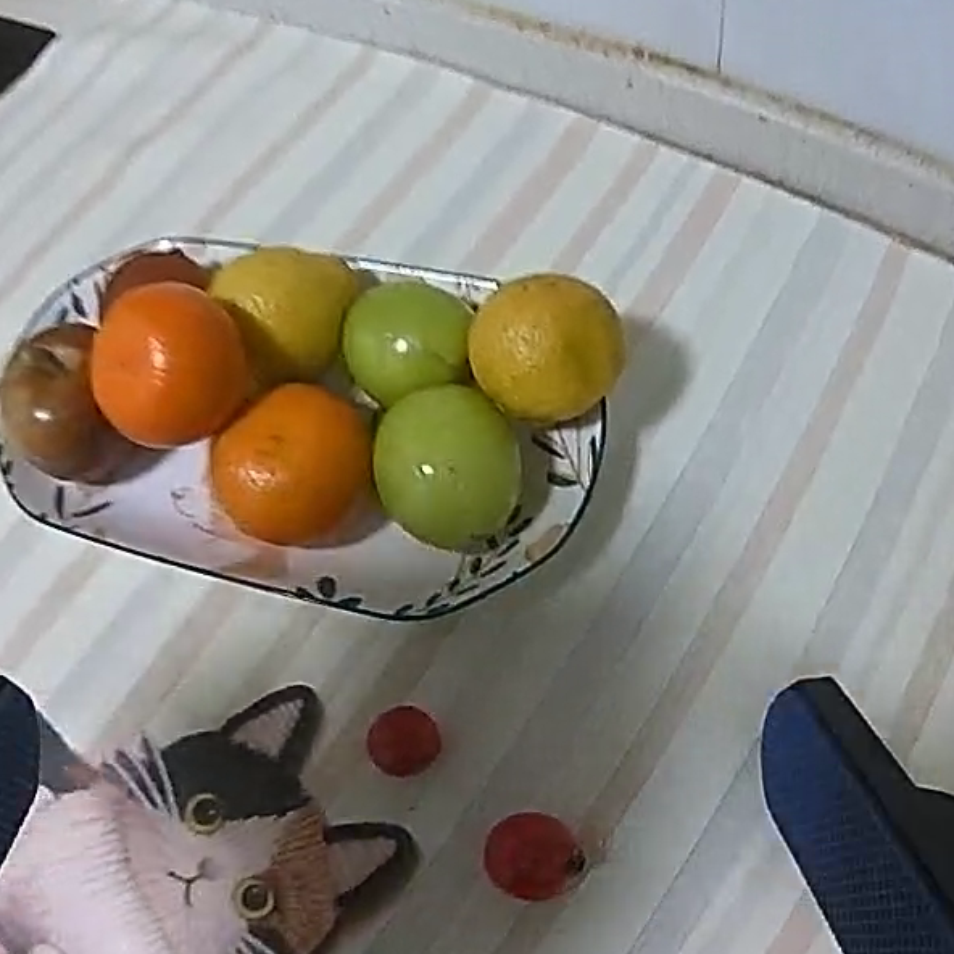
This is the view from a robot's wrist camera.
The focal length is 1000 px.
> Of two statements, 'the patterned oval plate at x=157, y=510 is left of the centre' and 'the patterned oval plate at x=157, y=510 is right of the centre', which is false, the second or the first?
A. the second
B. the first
A.
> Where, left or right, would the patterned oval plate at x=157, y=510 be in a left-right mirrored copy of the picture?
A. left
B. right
B.
